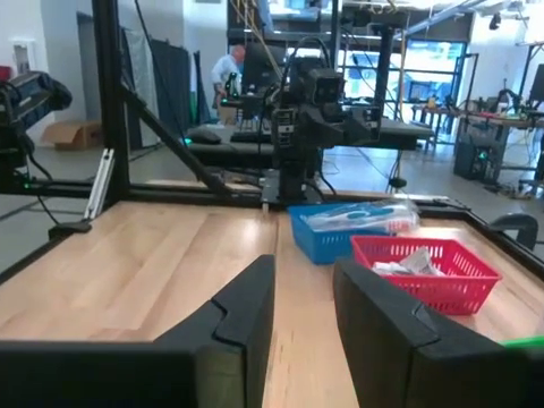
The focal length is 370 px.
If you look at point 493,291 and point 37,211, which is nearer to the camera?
point 493,291

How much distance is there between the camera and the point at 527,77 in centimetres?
399.7

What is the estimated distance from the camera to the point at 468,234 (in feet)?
2.279

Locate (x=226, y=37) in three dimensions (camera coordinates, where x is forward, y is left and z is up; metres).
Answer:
(4.798, 0.594, 2.154)

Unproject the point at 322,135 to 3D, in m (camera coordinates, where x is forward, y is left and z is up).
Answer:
(0.549, -0.075, 0.102)

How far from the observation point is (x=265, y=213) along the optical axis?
0.746 m

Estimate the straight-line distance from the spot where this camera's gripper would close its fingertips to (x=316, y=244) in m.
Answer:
0.423

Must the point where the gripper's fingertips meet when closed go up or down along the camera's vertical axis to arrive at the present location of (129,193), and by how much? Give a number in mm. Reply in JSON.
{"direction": "up", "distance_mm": 42}

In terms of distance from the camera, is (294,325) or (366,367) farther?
(294,325)

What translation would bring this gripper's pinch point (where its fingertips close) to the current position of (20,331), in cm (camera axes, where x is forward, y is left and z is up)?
(26.0, 26.3, -10.8)

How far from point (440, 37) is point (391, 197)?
416.9cm

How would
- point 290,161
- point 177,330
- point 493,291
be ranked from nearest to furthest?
point 177,330
point 493,291
point 290,161

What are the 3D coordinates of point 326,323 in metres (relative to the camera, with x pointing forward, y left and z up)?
(0.411, -0.061, -0.134)

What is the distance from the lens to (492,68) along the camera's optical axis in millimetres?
4134

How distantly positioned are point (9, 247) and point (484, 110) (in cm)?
465.5

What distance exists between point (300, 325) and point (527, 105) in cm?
443.2

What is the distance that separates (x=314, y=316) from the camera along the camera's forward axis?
1.382ft

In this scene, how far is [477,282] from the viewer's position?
0.408 metres

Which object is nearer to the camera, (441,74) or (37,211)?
(37,211)

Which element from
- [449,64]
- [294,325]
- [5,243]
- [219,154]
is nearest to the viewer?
[294,325]

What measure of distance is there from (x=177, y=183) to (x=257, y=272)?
0.806 meters

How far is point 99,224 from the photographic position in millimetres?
644

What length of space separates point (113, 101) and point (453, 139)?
4771 mm

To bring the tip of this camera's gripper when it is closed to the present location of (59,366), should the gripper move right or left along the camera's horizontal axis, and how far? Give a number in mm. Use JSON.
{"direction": "left", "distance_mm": 32}

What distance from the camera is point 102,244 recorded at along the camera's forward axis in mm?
569

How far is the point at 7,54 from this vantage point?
12.501ft

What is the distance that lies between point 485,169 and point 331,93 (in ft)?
14.423
